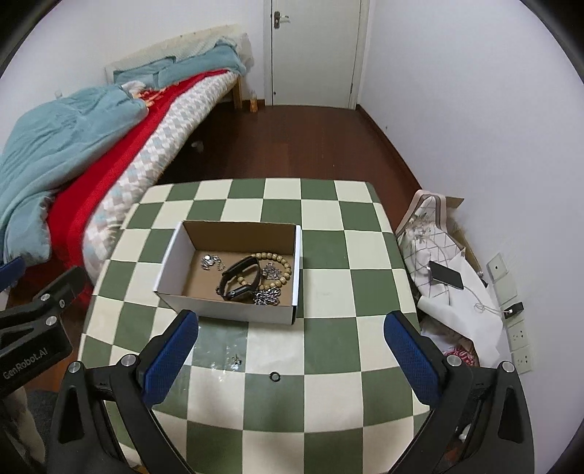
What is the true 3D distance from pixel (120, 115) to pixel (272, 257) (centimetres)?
81.2 centimetres
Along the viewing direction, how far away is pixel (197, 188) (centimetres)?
45.7 centimetres
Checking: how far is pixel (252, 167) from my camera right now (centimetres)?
124.1 centimetres
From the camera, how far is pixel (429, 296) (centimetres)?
59.0 centimetres
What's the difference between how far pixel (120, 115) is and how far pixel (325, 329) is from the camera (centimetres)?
25.3 centimetres
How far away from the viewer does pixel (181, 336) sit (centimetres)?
8.7 centimetres
